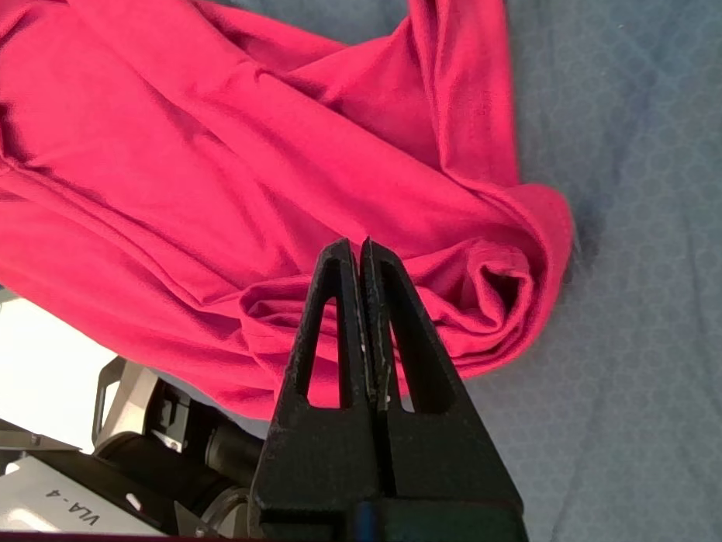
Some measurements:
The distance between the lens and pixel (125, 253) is 281 millimetres.
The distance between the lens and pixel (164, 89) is 251 millimetres.
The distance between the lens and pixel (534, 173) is 207 millimetres.
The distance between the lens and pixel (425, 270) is 208 millimetres.
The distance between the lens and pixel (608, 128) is 194 millimetres.
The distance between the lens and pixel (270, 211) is 248 millimetres.
